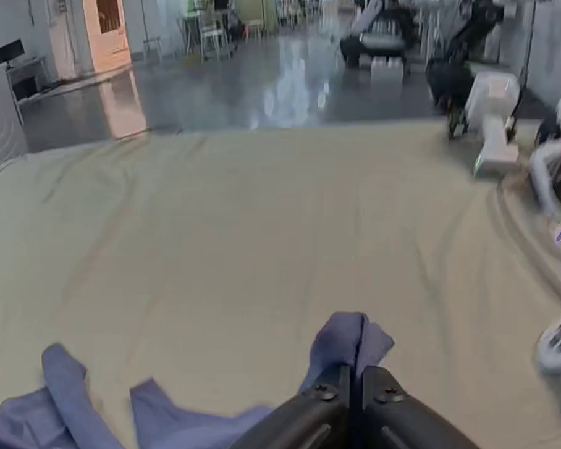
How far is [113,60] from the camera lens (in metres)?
6.35

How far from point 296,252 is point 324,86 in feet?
9.62

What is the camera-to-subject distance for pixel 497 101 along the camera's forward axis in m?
0.55

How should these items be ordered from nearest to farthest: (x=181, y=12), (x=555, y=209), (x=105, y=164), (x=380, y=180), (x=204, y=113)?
(x=555, y=209) → (x=380, y=180) → (x=105, y=164) → (x=204, y=113) → (x=181, y=12)

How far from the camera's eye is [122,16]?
5.80m

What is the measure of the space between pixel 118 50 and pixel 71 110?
3084 millimetres

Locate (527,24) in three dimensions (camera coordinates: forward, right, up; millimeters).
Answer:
(2273, 2132, 1856)

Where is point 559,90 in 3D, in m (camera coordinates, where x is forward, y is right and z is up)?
(1.851, 1.968, 0.997)

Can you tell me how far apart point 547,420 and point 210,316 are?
38.0 centimetres

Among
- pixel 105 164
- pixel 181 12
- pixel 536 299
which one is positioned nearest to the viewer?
pixel 536 299

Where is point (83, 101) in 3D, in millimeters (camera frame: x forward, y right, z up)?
(4380, -2875, 1663)

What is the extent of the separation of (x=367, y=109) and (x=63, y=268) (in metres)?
2.31

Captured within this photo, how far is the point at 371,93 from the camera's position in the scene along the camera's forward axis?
8.991ft

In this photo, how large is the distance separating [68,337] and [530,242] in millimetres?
653

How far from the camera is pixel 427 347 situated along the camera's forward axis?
1.076ft

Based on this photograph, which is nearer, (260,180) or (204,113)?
(260,180)

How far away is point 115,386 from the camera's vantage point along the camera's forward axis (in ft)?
1.12

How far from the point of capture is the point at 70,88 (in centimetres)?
552.4

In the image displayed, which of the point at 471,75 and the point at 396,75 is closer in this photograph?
the point at 471,75

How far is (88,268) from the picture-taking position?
51.3cm

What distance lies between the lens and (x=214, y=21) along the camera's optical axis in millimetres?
5533

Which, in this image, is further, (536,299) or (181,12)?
(181,12)

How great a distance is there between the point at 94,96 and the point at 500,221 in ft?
17.73
